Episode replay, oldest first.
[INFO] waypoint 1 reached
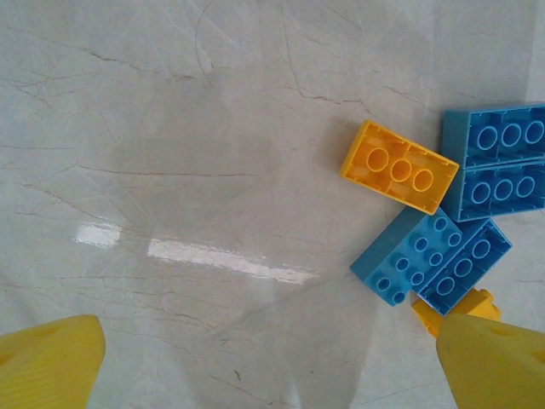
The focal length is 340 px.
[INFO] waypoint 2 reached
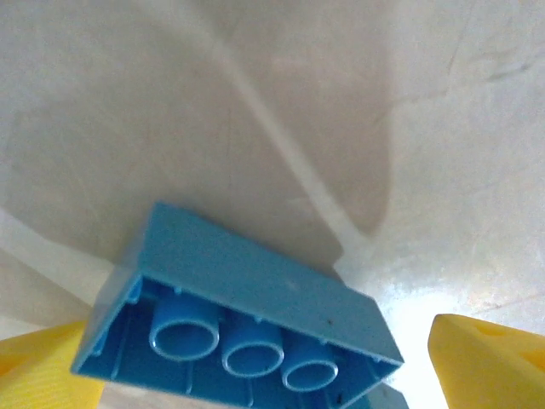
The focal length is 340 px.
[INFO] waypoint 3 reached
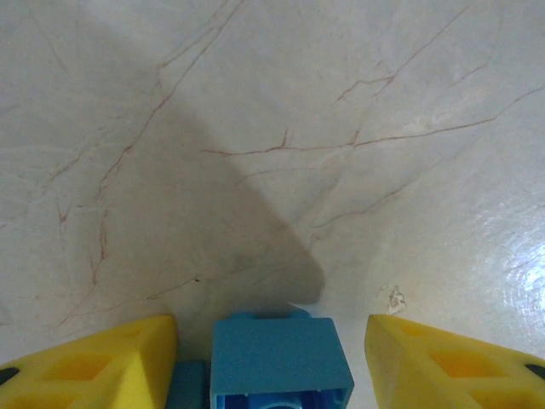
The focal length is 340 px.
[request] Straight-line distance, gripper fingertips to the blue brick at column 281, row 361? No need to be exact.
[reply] 18 millimetres
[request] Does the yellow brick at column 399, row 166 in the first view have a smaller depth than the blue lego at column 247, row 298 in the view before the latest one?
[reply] No
